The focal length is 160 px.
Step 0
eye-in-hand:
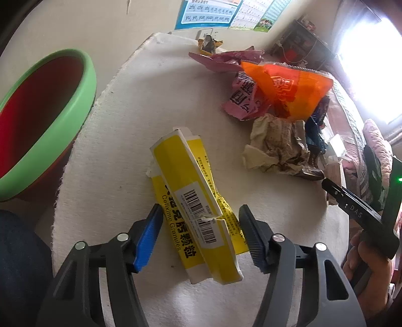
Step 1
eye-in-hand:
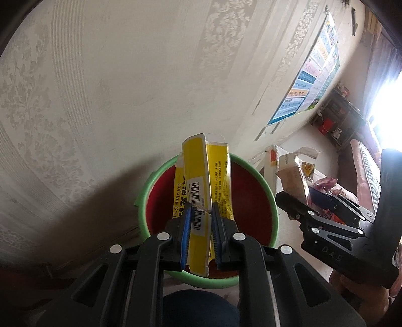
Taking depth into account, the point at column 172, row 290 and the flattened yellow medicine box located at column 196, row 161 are 0.64 m apart.
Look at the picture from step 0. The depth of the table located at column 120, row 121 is 0.14 m.
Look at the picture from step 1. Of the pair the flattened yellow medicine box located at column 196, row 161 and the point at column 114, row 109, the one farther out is the point at column 114, row 109.
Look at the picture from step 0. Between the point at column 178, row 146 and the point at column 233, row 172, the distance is 0.09 m.
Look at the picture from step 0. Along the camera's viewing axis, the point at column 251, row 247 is 0.08 m out.
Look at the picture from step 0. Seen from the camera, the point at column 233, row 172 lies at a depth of 0.17 m.
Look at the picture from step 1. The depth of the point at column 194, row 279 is 0.15 m.
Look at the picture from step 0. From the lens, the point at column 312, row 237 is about 0.18 m away.
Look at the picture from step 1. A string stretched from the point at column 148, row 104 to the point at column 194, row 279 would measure 0.23 m.
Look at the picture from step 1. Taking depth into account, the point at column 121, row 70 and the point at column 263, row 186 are 0.30 m apart.
